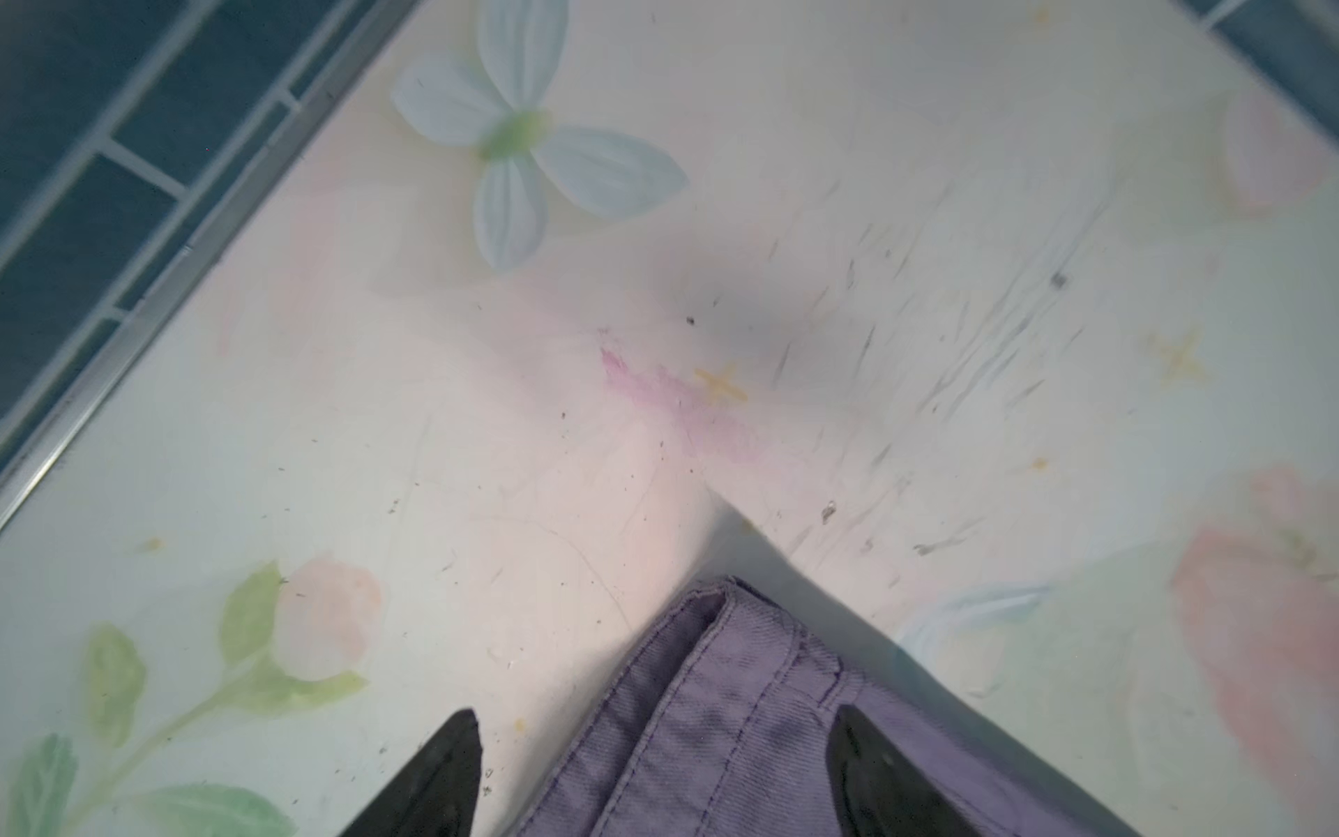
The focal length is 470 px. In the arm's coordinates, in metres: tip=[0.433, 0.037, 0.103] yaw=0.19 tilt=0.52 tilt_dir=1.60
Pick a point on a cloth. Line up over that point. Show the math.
Cloth: pixel (694, 754)
Going straight down, the gripper lands at: (639, 579)
Gap right in the picture ≈ 0.020 m
Gap up in the picture ≈ -0.058 m
Picture right, in the arm's axes = (cos(yaw), sin(yaw)) = (cos(0.19), sin(0.19)) = (0.982, 0.189)
Picture up, in the arm's axes = (-sin(yaw), cos(yaw)) = (-0.189, 0.982)
Move = gap right × picture right + gap up × picture up = 0.020 × (0.982, 0.189) + (-0.058) × (-0.189, 0.982) = (0.031, -0.053) m
New position = tip + move = (0.433, 0.037) + (0.031, -0.053) = (0.464, -0.016) m
Distance to move = √(0.031² + (-0.053)²) = 0.061 m
Lined up before the move (within 0.02 m)? 0.061 ≥ 0.02, so no
